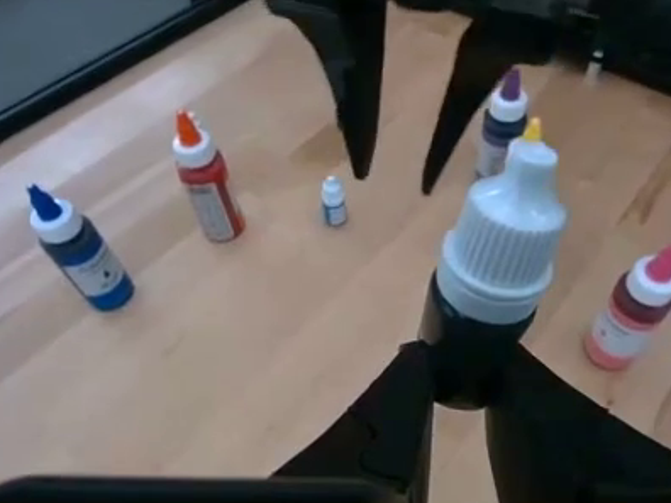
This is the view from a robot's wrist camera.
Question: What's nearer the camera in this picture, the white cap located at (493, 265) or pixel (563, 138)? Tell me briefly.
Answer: The white cap located at (493, 265) sits closer.

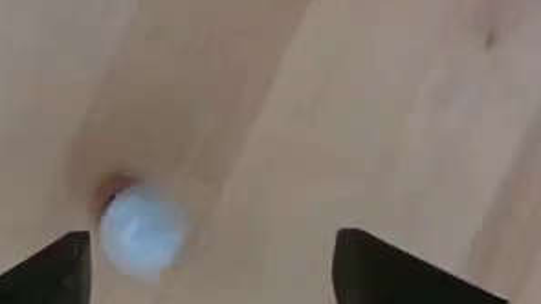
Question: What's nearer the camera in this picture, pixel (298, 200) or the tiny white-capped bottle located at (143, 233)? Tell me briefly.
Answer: The tiny white-capped bottle located at (143, 233) sits closer.

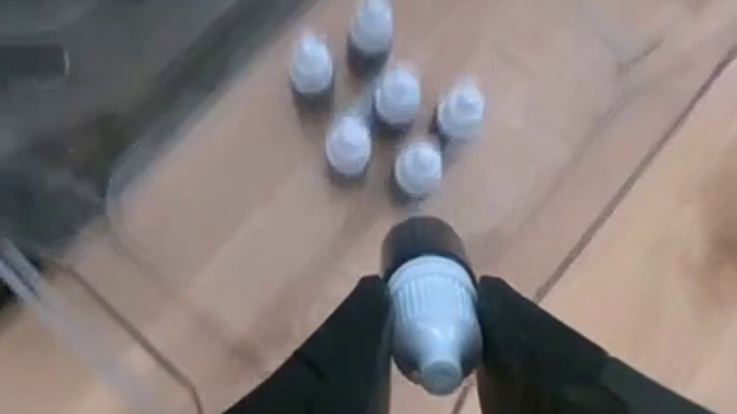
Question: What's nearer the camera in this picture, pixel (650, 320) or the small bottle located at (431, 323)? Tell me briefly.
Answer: The small bottle located at (431, 323) sits closer.

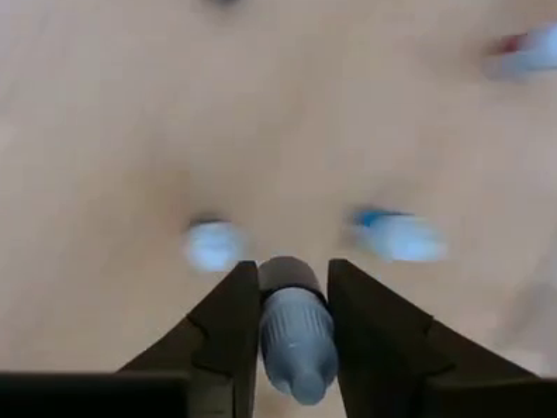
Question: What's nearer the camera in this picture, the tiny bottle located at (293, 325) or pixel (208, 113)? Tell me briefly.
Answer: The tiny bottle located at (293, 325) sits closer.

